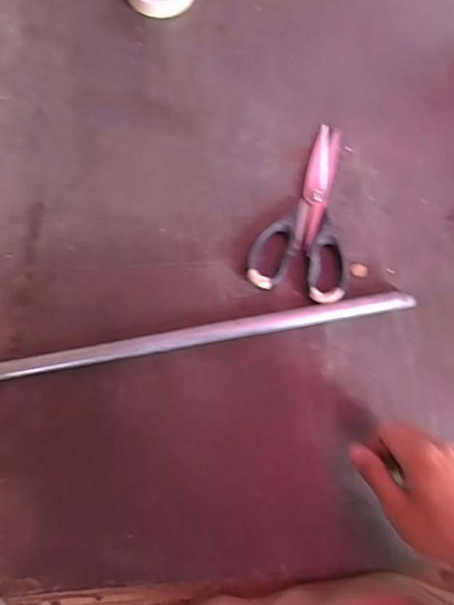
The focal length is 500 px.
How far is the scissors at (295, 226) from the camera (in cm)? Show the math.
Opposite edges: (322, 124), (329, 303)
Physical size across the view ≈ 20.6 cm
Apparent size = √((329 - 322)² + (303 - 124)²) = 179 px
Distance = focal length × physical size / apparent size = 500 × 20.6 / 179 = 57.5 cm
